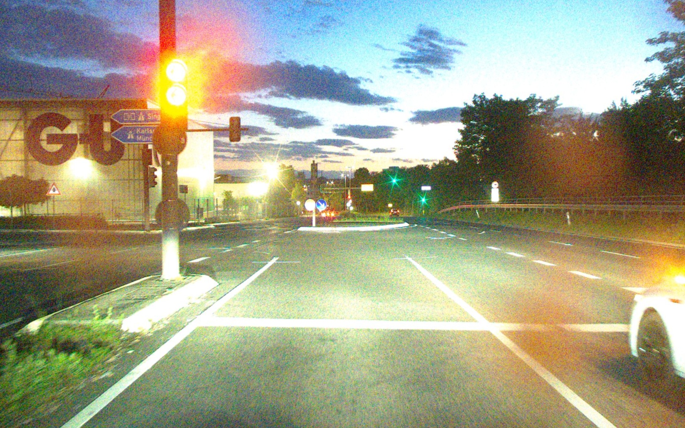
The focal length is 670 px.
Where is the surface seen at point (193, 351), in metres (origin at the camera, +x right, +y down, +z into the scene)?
(-1.49, 1.31, 6.74)

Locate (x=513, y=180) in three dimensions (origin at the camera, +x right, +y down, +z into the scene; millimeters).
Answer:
(18828, -3526, 72942)

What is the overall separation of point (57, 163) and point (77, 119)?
458cm

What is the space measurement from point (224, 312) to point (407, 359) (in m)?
3.34

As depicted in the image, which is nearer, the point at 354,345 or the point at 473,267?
the point at 354,345

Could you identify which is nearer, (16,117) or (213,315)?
(213,315)

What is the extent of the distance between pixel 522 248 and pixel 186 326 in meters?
16.8

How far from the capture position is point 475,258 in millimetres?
18743

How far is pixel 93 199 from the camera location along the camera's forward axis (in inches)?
2642

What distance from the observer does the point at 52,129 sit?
67.0 meters

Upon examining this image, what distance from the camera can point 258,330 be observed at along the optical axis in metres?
7.86

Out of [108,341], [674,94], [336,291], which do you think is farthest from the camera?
[674,94]

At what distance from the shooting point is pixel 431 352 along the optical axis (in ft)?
22.6

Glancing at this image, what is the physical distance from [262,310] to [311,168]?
29.2 m

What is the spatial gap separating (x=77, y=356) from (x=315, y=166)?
3201 centimetres

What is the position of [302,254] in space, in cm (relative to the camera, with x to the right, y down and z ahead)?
(-118, 114, 1986)

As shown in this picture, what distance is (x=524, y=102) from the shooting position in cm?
6531

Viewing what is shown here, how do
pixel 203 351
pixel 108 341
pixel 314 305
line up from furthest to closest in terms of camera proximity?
pixel 314 305 > pixel 108 341 > pixel 203 351

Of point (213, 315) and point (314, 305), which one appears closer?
point (213, 315)

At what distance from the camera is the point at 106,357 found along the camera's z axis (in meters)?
6.38

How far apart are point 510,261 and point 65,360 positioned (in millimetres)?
13903

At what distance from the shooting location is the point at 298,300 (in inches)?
402

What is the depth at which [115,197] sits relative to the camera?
67138 mm
